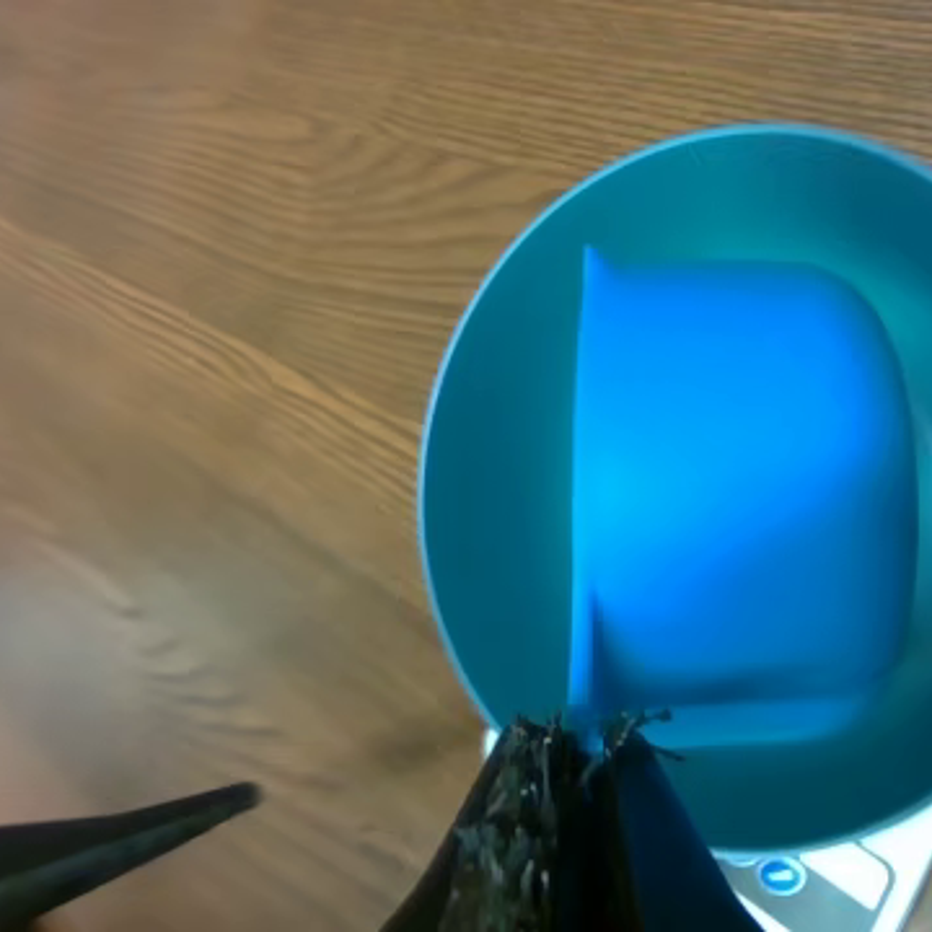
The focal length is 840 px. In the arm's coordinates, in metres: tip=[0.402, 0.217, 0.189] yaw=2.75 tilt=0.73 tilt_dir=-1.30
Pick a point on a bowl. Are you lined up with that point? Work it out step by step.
Bowl: pixel (801, 195)
Where the gripper would land if lowered vertically: (898, 643)
Gap right in the picture: about -0.004 m
Gap up in the picture: about 0.114 m
Picture right, in the arm's axes = (cos(yaw), sin(yaw)) = (cos(2.75), sin(2.75)) = (-0.924, 0.382)
Picture up, in the arm's axes = (-sin(yaw), cos(yaw)) = (-0.382, -0.924)
Move = gap right * picture right + gap up * picture up = -0.004 * (-0.924, 0.382) + 0.114 * (-0.382, -0.924) = (-0.040, -0.107) m
New position = tip + move = (0.402, 0.217) + (-0.040, -0.107) = (0.362, 0.110) m
Length of the move = sqrt((-0.040)^2 + (-0.107)^2) = 0.114 m
Lined up (within 0.02 m)? 0.114 >= 0.02, so no
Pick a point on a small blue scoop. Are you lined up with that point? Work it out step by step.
Small blue scoop: pixel (744, 441)
Where the gripper would land if lowered vertically: (898, 643)
Gap right in the picture: about 0.012 m (measured parallel to the ground, though from here the point appears left of the landing spot)
Gap up in the picture: about 0.039 m
Picture right, in the arm's axes = (cos(yaw), sin(yaw)) = (cos(2.75), sin(2.75)) = (-0.924, 0.382)
Picture up, in the arm's axes = (-sin(yaw), cos(yaw)) = (-0.382, -0.924)
Move = gap right * picture right + gap up * picture up = 0.012 * (-0.924, 0.382) + 0.039 * (-0.382, -0.924) = (-0.026, -0.031) m
New position = tip + move = (0.402, 0.217) + (-0.026, -0.031) = (0.376, 0.186) m
Length of the move = sqrt((-0.026)^2 + (-0.031)^2) = 0.040 m
Lined up (within 0.02 m)? 0.040 >= 0.02, so no
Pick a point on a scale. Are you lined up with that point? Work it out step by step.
Scale: pixel (842, 889)
Where the gripper would land if lowered vertically: (898, 643)
Gap right in the picture: about -0.014 m
Gap up in the picture: about -0.071 m
Picture right, in the arm's axes = (cos(yaw), sin(yaw)) = (cos(2.75), sin(2.75)) = (-0.924, 0.382)
Picture up, in the arm's axes = (-sin(yaw), cos(yaw)) = (-0.382, -0.924)
Move = gap right * picture right + gap up * picture up = -0.014 * (-0.924, 0.382) + (-0.071) * (-0.382, -0.924) = (0.040, 0.060) m
New position = tip + move = (0.402, 0.217) + (0.040, 0.060) = (0.442, 0.277) m
Length of the move = sqrt(0.040^2 + 0.060^2) = 0.072 m
Lined up (within 0.02 m)? 0.072 >= 0.02, so no
